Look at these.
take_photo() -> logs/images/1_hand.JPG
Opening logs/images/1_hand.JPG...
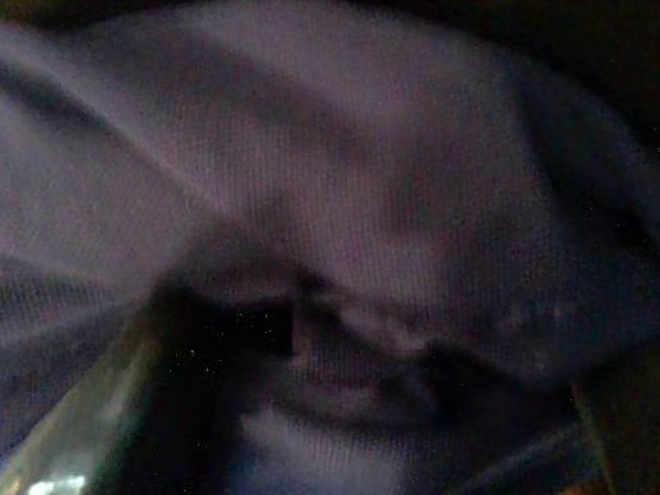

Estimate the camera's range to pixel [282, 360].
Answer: 0.084 m
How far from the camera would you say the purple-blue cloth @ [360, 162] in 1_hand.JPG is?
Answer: 0.068 m
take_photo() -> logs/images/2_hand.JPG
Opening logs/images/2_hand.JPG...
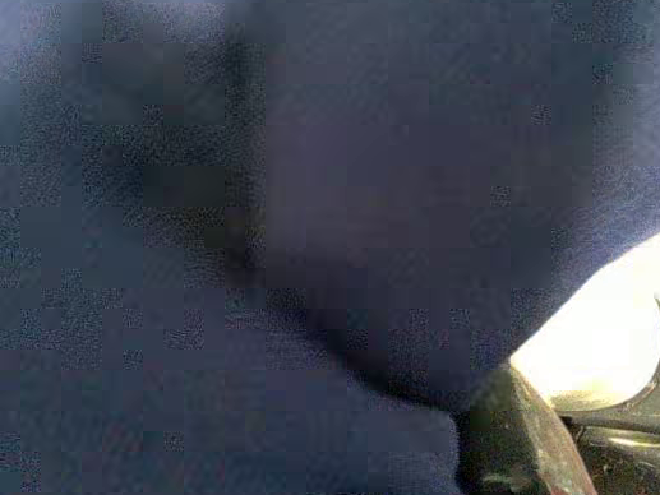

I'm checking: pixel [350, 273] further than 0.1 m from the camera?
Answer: no
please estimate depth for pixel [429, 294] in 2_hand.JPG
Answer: 0.061 m
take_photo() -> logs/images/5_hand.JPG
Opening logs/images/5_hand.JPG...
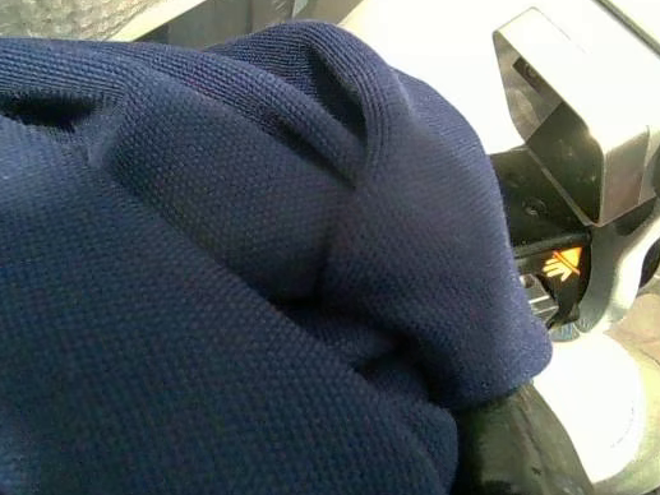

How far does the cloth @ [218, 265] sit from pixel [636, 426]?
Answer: 0.262 m
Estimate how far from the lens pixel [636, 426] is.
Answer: 0.249 m
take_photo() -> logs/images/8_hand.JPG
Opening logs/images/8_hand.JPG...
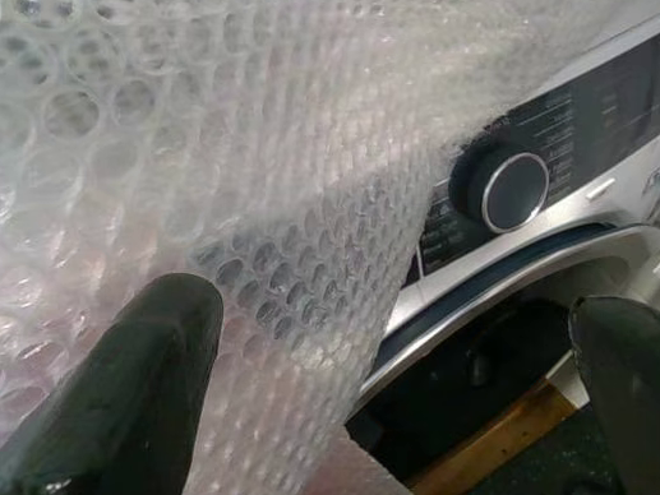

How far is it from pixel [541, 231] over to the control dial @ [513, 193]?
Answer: 0.104 m
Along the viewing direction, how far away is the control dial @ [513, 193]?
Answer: 0.295 m
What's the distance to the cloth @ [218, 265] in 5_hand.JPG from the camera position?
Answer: 0.060 m
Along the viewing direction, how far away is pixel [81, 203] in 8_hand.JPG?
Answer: 0.098 m
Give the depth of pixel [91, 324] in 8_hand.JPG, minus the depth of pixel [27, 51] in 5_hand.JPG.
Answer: 0.040 m
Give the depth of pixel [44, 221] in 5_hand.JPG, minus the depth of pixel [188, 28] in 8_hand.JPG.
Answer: -0.048 m
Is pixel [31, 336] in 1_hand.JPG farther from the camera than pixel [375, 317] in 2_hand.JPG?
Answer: yes
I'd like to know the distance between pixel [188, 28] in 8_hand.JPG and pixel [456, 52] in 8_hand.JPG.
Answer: 0.124 m
